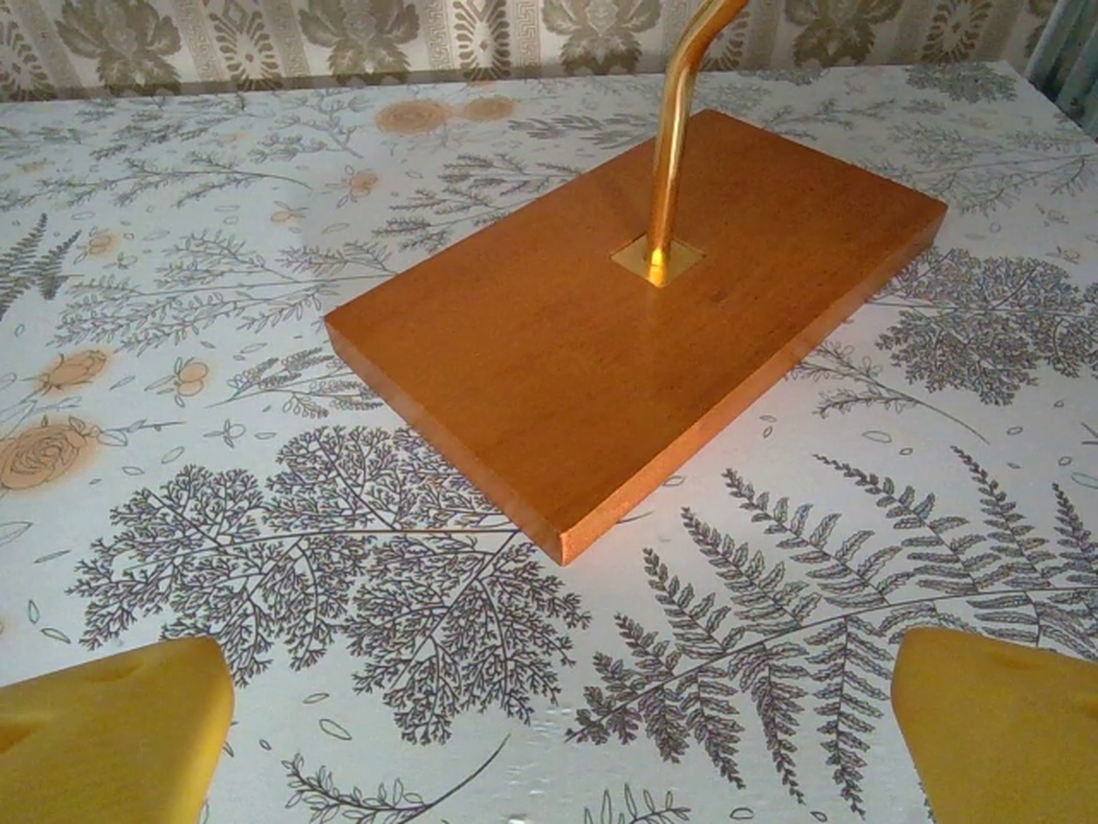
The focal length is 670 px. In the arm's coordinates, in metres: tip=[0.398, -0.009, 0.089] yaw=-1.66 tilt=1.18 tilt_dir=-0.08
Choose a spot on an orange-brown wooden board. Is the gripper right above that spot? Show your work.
Orange-brown wooden board: pixel (635, 327)
Where the gripper would land: (572, 800)
Error right in the image: about 0.026 m
Error up in the image: about 0.136 m
Image right, in the arm's axes = (cos(yaw), sin(yaw)) = (cos(-1.66), sin(-1.66)) = (-0.089, -0.996)
Image up, in the arm's axes = (-sin(yaw), cos(yaw)) = (0.996, -0.089)
Move = error right * image right + error up * image up = 0.026 * (-0.089, -0.996) + 0.136 * (0.996, -0.089) = (0.133, -0.038) m
Goal = tip + move = (0.398, -0.009) + (0.133, -0.038) = (0.531, -0.047) m
Distance to move = sqrt(0.133^2 + (-0.038)^2) = 0.138 m
Lined up (within 0.02 m)? 0.138 >= 0.02, so no
